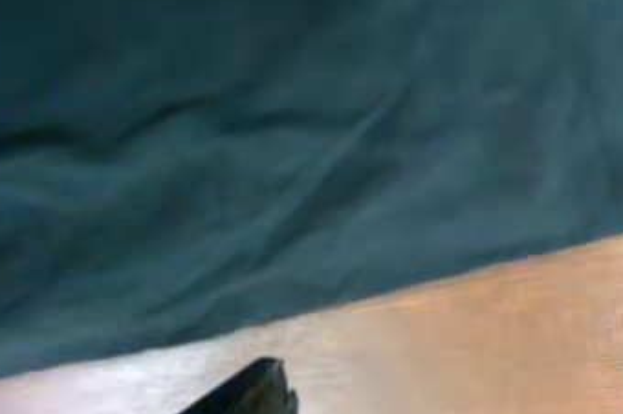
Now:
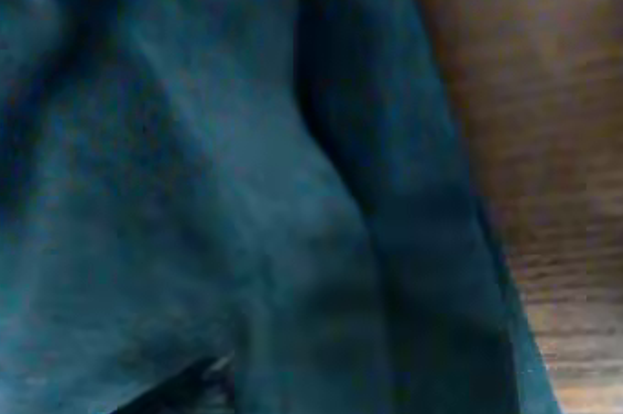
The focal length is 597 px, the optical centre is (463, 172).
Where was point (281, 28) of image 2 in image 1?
out of view
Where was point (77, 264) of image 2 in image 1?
out of view
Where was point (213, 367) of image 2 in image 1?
on the gripper
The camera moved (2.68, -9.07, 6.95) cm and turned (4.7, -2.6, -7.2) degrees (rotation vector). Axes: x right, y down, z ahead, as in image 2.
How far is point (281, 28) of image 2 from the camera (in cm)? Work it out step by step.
In image 1: out of view, so can't triangulate
Estimated depth ≈ 10.1 cm
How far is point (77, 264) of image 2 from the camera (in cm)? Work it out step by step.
In image 1: out of view, so can't triangulate
Estimated depth ≈ 12.7 cm
